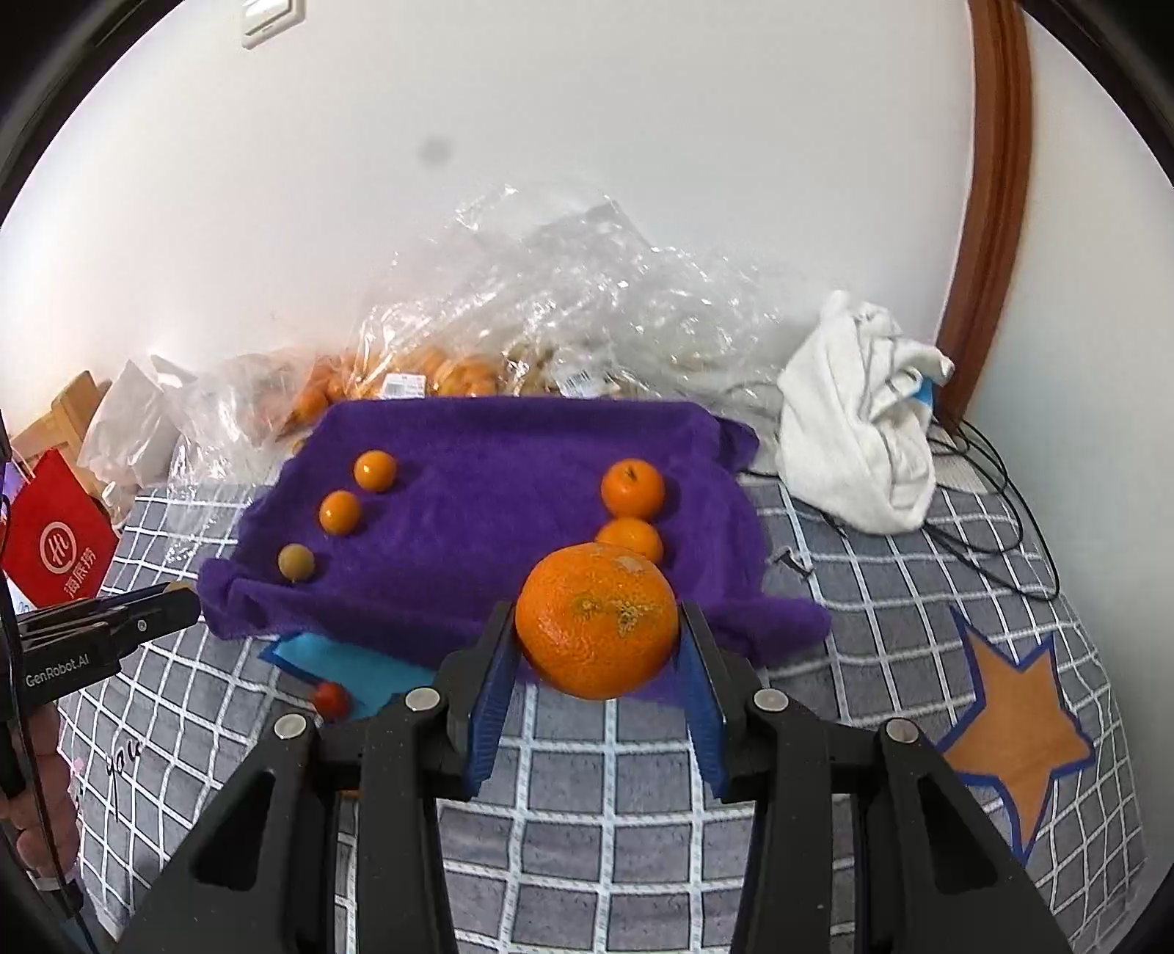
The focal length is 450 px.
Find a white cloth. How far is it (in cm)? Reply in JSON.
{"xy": [853, 448], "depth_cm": 26.6}
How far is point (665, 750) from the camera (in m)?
0.202
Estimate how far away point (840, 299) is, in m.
0.415
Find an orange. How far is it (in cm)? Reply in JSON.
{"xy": [596, 610], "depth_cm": 10.2}
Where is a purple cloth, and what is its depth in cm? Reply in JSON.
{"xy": [499, 478], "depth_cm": 34.0}
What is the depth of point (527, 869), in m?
0.157
